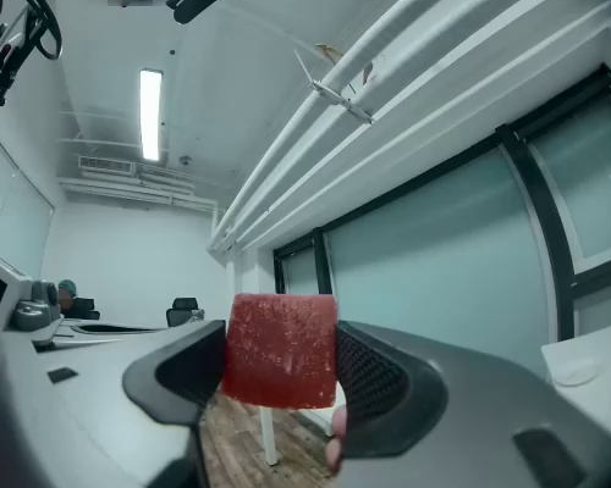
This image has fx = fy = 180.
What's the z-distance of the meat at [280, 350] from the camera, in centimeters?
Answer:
9.0 cm.
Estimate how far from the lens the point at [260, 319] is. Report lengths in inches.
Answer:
3.8 in.
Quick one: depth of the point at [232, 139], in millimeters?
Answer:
2337 mm.
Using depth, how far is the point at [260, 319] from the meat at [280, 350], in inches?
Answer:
0.8 in.
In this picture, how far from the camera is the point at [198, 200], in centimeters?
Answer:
278.3 cm.
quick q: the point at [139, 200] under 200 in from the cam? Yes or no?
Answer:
Yes.
